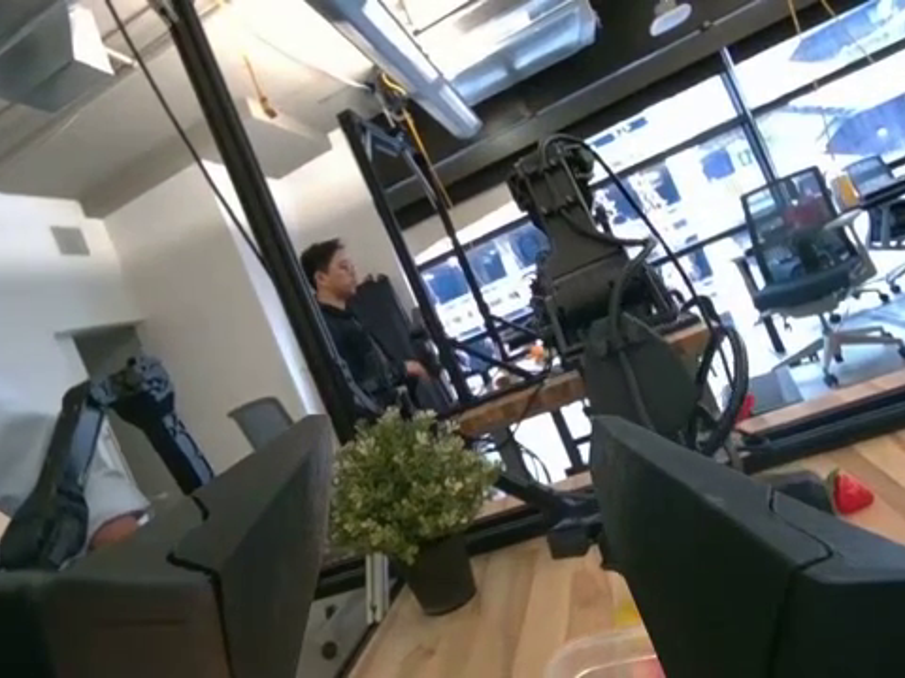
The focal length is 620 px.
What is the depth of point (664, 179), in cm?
420.4
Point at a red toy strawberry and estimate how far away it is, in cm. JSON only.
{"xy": [851, 496], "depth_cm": 52.9}
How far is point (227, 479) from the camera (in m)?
0.08
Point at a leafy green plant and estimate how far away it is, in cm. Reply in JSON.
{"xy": [411, 481], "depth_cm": 62.7}
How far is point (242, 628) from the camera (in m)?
0.06
